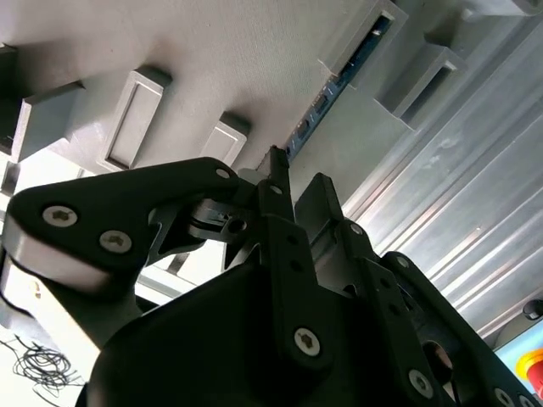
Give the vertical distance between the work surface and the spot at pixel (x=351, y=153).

0.0 cm

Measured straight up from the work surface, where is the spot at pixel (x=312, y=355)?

14.0 cm

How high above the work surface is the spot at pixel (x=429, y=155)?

0.0 cm

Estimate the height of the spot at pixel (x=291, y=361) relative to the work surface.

14.3 cm

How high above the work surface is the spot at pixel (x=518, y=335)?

2.7 cm

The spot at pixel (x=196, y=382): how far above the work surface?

14.8 cm

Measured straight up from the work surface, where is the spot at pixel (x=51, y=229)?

12.6 cm

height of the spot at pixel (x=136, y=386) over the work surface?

15.1 cm

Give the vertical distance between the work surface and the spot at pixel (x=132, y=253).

12.5 cm

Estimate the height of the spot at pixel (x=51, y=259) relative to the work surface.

13.0 cm

